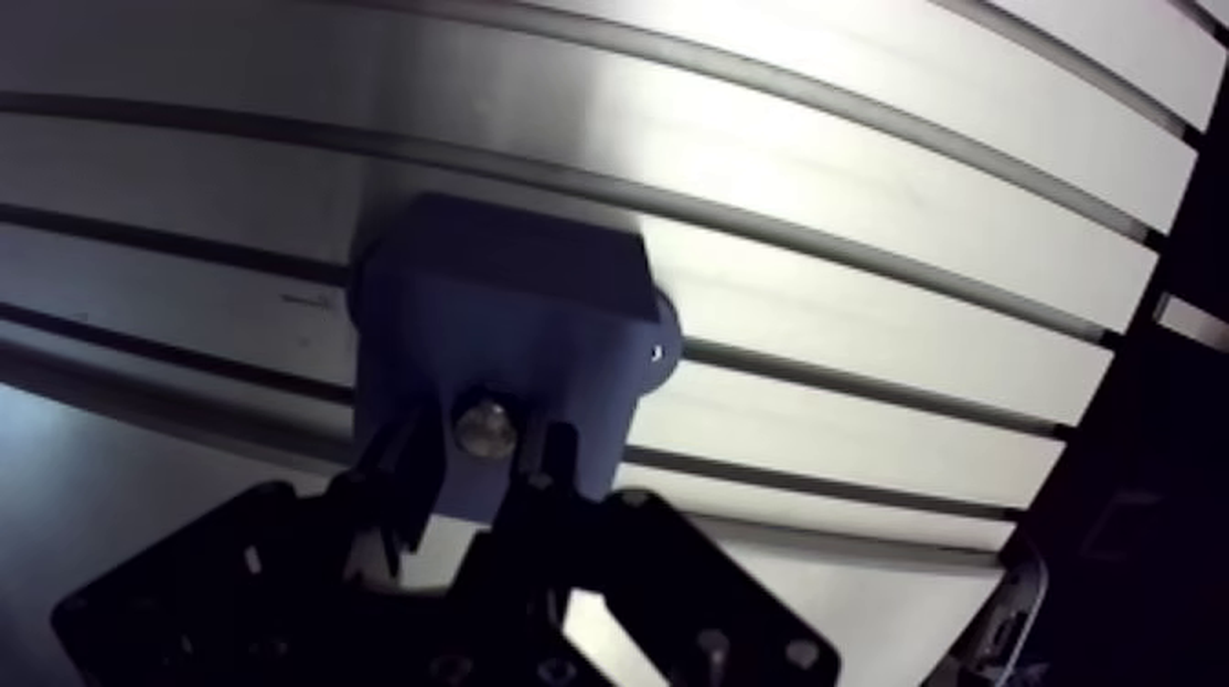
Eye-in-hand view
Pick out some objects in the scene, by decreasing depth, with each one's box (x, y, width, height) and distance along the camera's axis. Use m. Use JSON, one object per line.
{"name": "metal bolt", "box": [697, 629, 33, 56], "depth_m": 0.094}
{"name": "metal bolt", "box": [786, 639, 33, 32], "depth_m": 0.091}

